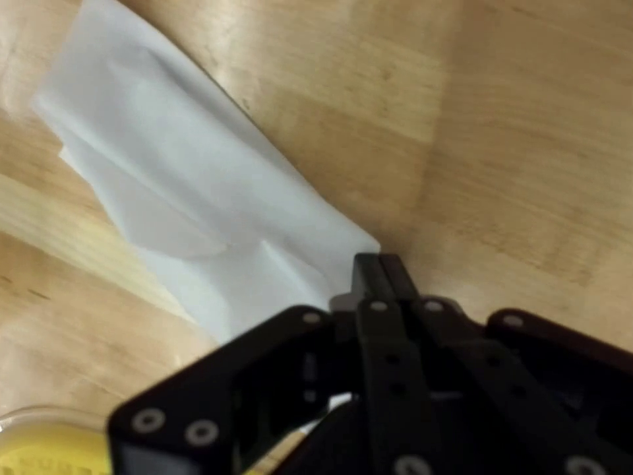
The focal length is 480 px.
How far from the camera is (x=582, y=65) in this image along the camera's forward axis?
155 millimetres

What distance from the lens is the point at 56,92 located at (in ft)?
0.612

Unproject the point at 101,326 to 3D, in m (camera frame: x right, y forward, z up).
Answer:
(-0.098, 0.217, -0.040)

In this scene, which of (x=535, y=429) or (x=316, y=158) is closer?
(x=535, y=429)

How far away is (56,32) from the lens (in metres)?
0.188

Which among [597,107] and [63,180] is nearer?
[597,107]

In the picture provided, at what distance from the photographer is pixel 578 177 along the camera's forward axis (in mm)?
163

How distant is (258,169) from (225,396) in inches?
4.09

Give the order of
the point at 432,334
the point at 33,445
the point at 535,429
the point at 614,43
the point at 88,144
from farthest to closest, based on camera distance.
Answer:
the point at 33,445, the point at 88,144, the point at 614,43, the point at 432,334, the point at 535,429

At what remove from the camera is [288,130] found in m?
0.178

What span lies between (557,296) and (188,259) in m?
0.137

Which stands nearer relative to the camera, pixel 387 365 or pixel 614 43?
pixel 387 365

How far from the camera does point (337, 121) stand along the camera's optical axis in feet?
0.570

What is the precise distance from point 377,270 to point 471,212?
0.144 feet

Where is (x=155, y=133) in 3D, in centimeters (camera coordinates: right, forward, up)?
(-6.2, 18.4, 4.0)

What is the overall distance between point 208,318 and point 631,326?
0.154 meters

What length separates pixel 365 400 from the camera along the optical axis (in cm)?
8.8

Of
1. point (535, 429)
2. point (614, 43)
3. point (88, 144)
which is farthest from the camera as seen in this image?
point (88, 144)

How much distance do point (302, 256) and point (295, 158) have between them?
0.122ft

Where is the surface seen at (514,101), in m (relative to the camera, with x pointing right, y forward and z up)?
(0.064, 0.161, 0.044)

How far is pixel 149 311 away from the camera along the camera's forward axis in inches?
8.26

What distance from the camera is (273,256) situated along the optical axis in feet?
0.611

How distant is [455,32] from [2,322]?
0.772ft
